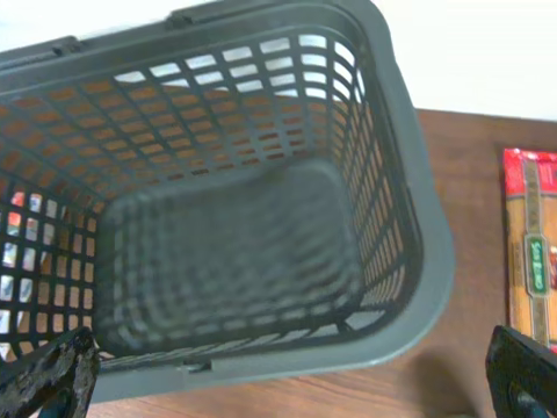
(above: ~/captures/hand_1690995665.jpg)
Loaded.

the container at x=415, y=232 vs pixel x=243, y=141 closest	the container at x=415, y=232
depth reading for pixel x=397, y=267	11 inches
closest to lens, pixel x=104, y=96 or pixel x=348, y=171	pixel x=104, y=96
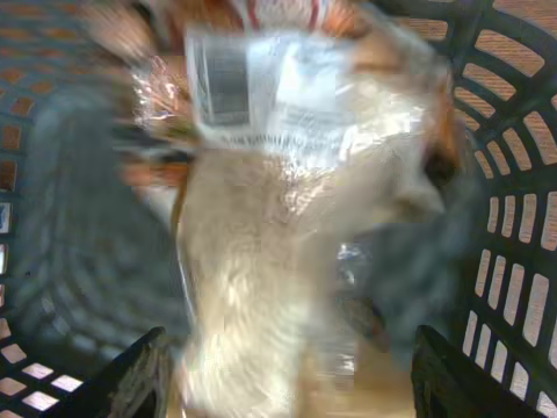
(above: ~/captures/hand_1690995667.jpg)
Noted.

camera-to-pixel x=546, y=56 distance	4 inches
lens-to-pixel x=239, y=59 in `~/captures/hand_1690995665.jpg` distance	14 inches
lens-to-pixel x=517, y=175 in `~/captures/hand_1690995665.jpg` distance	19 inches
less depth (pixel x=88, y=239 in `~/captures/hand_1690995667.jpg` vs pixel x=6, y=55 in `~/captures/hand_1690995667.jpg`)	pixel x=6, y=55 in `~/captures/hand_1690995667.jpg`
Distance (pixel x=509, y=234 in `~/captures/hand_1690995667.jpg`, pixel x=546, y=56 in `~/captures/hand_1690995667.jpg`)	4 inches
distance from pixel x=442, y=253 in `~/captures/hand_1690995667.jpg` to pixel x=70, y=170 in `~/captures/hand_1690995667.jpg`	12 inches
